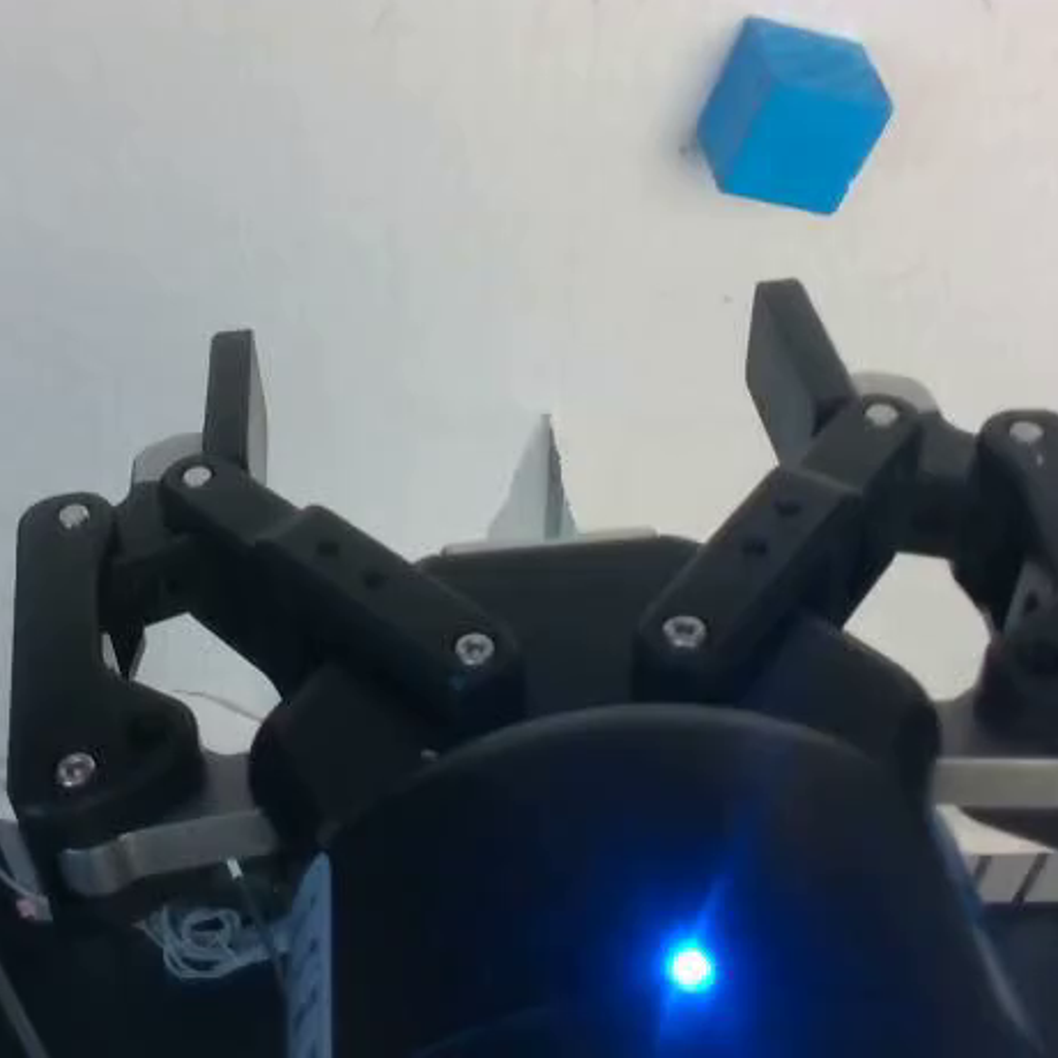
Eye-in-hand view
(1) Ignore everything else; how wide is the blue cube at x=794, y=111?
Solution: 6.9 cm
